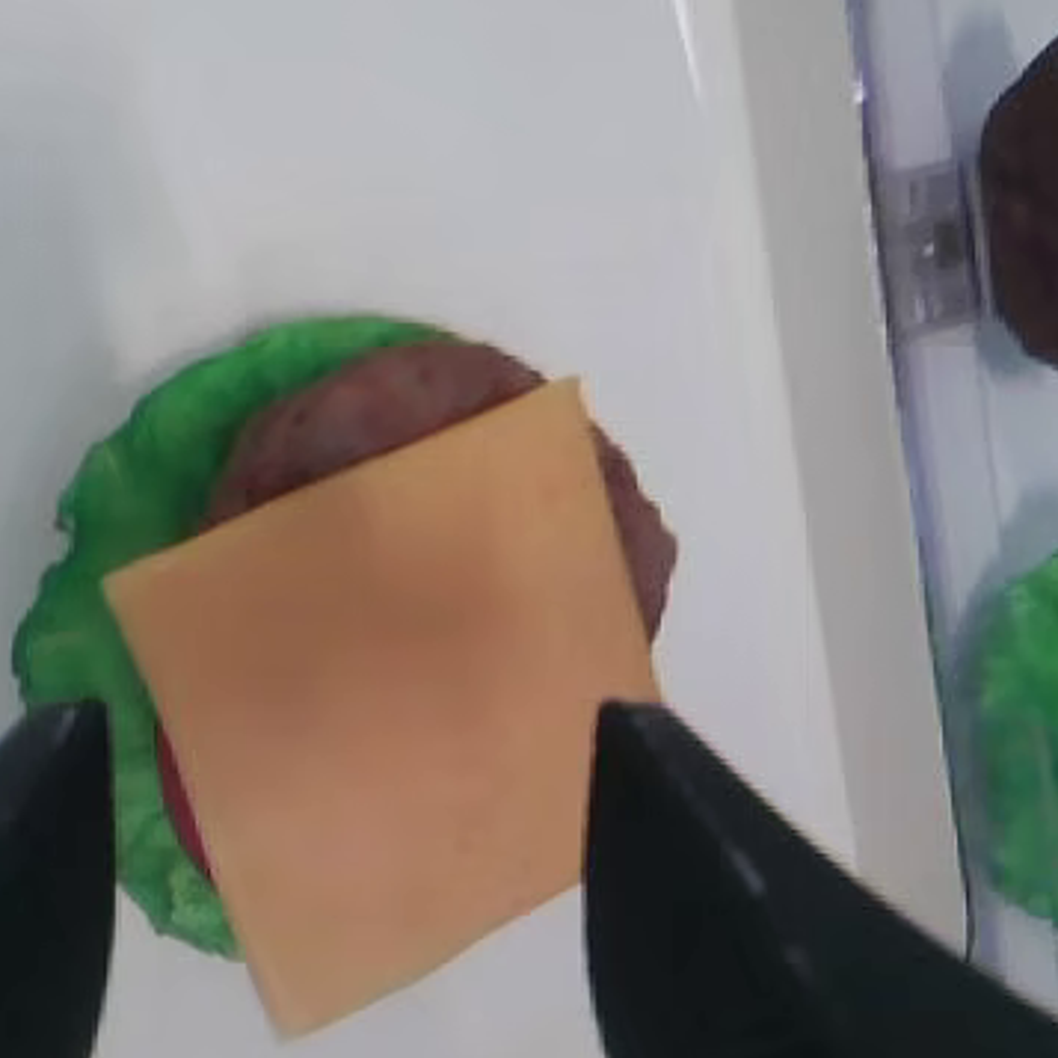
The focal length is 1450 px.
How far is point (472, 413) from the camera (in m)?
0.249
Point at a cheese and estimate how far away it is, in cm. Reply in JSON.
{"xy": [386, 694], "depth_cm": 22.8}
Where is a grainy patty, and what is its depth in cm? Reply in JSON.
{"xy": [416, 419], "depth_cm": 24.5}
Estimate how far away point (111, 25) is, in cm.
26.6
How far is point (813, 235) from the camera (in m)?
0.317
